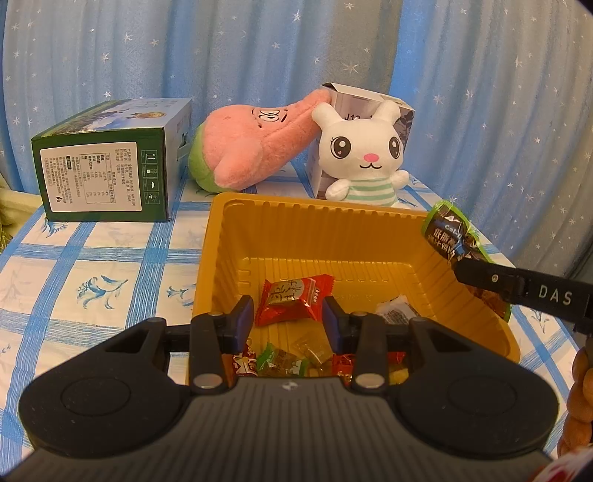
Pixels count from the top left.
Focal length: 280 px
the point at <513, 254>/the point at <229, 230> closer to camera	point at <229, 230>
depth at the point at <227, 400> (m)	0.053
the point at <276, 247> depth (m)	0.301
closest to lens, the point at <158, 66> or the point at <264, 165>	point at <264, 165>
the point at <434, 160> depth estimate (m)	0.645
